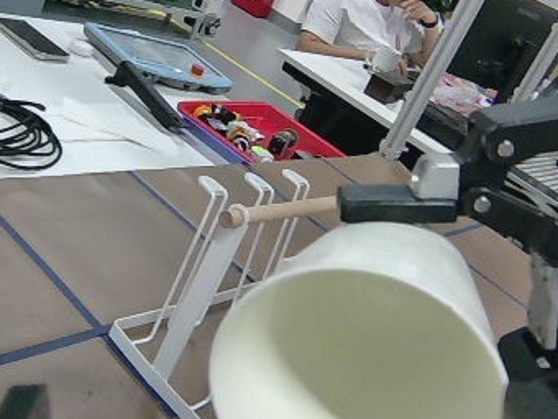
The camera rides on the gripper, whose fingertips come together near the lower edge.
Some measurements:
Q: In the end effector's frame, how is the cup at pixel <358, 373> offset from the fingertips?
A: 3.1 cm right; 3.5 cm down; 8.9 cm forward.
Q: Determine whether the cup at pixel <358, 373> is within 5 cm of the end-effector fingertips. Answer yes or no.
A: No.
